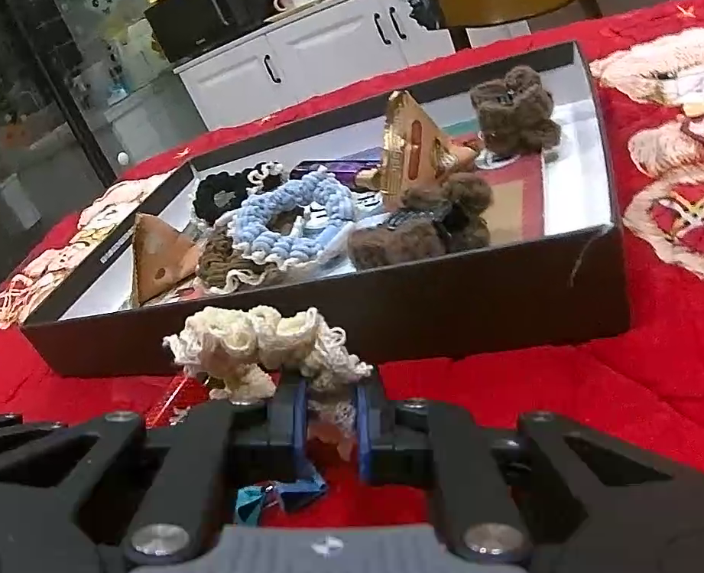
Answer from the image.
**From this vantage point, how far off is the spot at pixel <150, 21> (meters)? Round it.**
about 2.00 m

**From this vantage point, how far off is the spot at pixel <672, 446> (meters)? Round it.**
about 0.13 m

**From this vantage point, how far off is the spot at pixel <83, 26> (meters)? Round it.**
about 1.84 m

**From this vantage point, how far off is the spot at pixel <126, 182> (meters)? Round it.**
about 0.69 m

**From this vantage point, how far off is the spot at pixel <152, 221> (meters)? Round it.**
about 0.33 m

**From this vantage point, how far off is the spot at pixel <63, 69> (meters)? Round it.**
about 1.76 m

